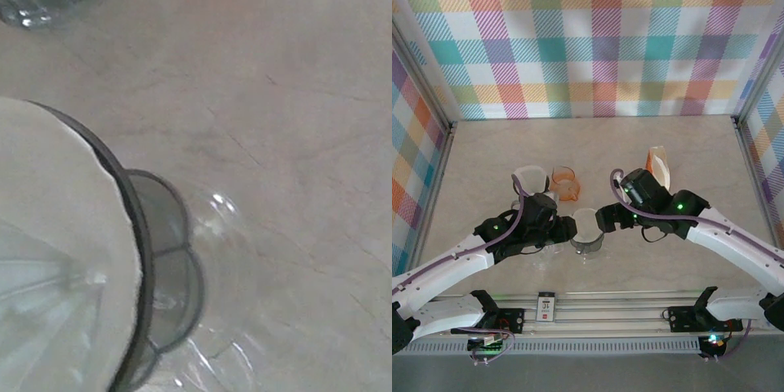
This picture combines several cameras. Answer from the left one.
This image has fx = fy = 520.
**What's the distance to pixel (148, 35) from the camera position?
A) 87.5 centimetres
B) 53.7 centimetres
C) 33.0 centimetres
D) 20.2 centimetres**
C) 33.0 centimetres

**Is pixel (186, 62) out past 60 centimetres from the camera?
A) Yes
B) No**
B) No

**Can you tell me which is farther away, pixel (202, 57) or pixel (80, 277)?
A) pixel (202, 57)
B) pixel (80, 277)**
A) pixel (202, 57)

**What's the camera's distance to pixel (223, 384)?
A) 30.0 centimetres
B) 10.1 centimetres
C) 17.4 centimetres**
A) 30.0 centimetres

**How far off is pixel (193, 69) from whoever took this picture?
A) 16.8 centimetres
B) 32.0 centimetres**
B) 32.0 centimetres

**What is the distance between the camera and pixel (23, 11)?
A) 32.6 centimetres
B) 7.9 centimetres
C) 3.9 centimetres
D) 16.0 centimetres**
A) 32.6 centimetres

